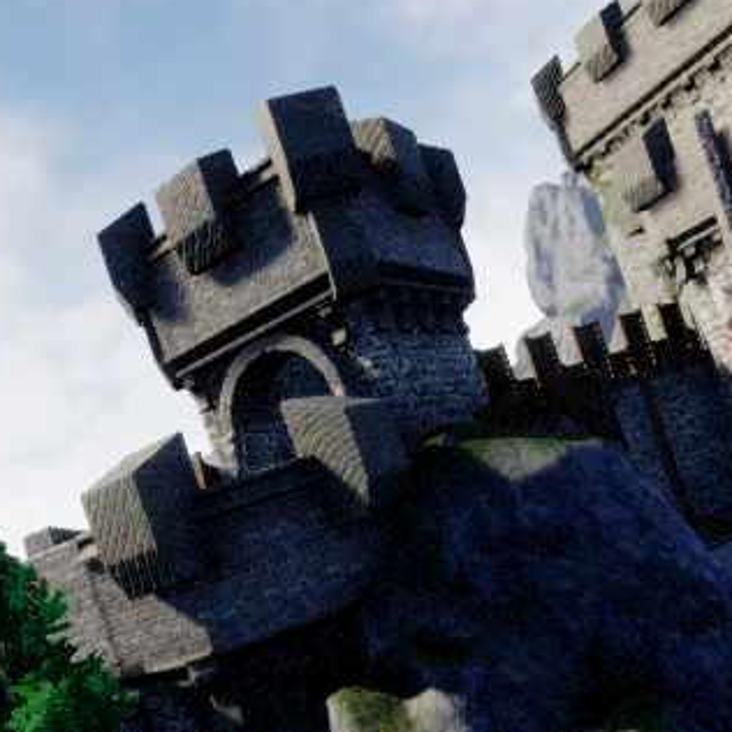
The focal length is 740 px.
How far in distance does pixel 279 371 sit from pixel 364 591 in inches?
320

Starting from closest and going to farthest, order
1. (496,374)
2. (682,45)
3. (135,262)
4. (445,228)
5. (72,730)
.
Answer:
(72,730), (135,262), (445,228), (496,374), (682,45)

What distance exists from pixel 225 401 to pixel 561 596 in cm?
851

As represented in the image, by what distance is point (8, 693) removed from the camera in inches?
269

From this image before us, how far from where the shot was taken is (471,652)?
34.4 feet

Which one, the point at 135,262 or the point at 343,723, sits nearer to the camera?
the point at 343,723

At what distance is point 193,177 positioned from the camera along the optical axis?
15707 millimetres

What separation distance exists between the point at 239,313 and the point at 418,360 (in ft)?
12.7

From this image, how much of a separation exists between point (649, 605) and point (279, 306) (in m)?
9.00

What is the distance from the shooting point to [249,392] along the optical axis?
16.9 metres

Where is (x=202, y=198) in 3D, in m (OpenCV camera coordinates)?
(-3.22, -3.15, 15.61)

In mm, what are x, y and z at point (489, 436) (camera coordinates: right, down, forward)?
(2406, 1438, 14366)

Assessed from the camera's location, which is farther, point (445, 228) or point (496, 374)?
point (496, 374)

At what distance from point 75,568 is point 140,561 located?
243cm

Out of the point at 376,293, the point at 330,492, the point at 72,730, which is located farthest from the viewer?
the point at 376,293

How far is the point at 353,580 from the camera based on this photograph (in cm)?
1185

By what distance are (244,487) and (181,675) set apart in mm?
3304

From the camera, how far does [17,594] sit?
21.1ft

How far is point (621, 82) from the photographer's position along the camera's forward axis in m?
29.4

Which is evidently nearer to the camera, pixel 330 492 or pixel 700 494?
pixel 330 492

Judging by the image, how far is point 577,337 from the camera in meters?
23.7

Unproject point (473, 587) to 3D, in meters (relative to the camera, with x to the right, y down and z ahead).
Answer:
(1.72, 3.57, 11.42)

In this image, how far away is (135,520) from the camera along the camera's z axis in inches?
428
